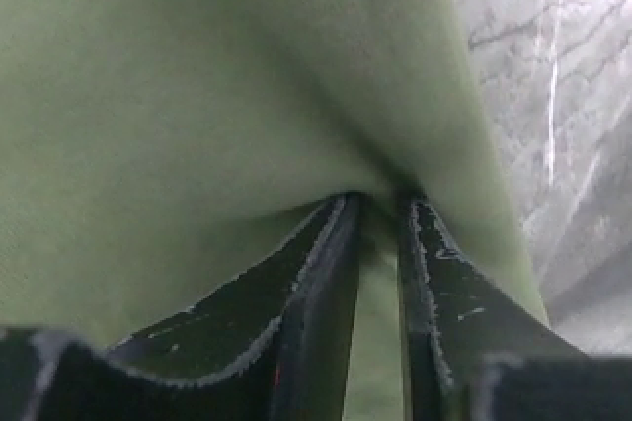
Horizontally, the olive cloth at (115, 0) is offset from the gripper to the left.
